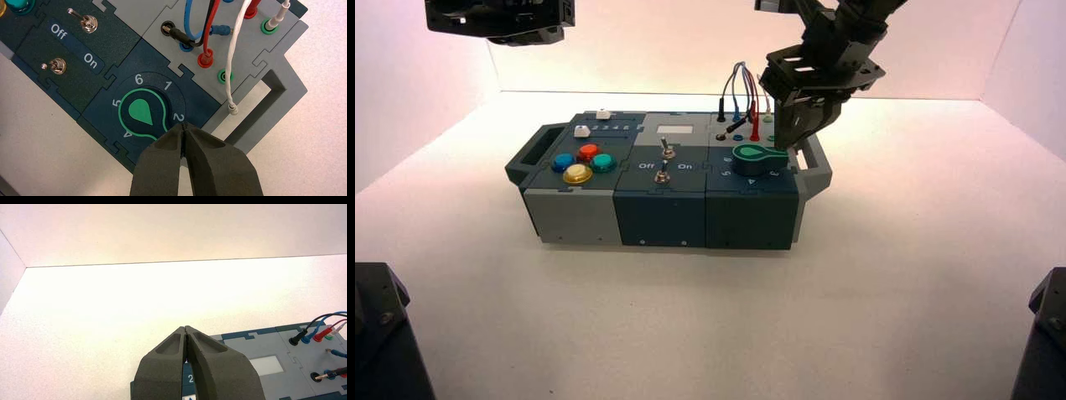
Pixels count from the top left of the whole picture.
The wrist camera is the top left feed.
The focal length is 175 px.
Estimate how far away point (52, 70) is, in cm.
16.9
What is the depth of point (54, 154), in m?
0.279
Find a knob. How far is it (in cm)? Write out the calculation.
Location: (142, 113)
Edges: (140, 136), (147, 88)
Size in the image = sqrt((147 - 140)^2 + (136 - 88)^2) = 49 px
True size: about 4.2 cm
Distance from the camera = focal length * true size / size in the image = 175 * 4.2 / 49 = 15.0 cm
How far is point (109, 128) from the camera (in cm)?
17.2
